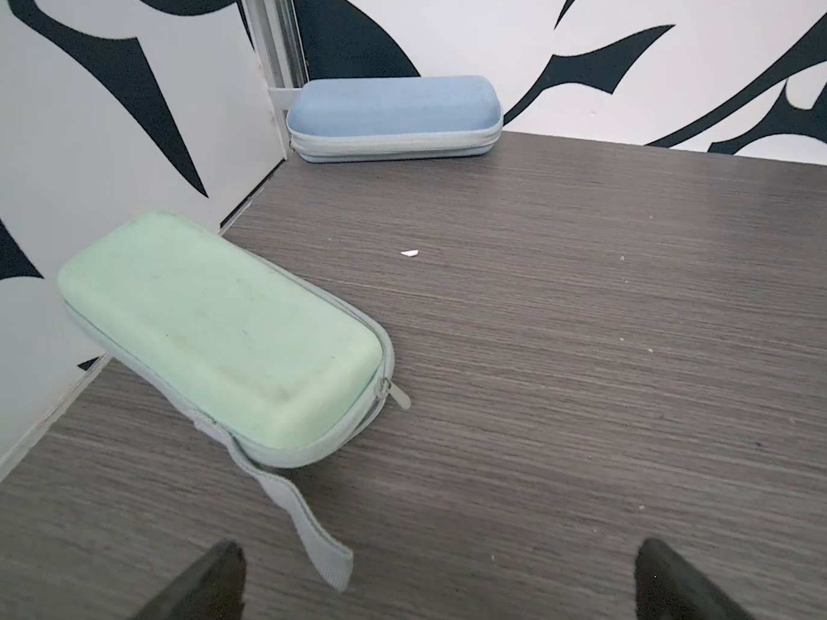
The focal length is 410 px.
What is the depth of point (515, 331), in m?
0.234
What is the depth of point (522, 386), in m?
0.210
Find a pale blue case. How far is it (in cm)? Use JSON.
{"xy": [353, 119], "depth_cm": 33.2}
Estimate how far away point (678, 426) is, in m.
0.195
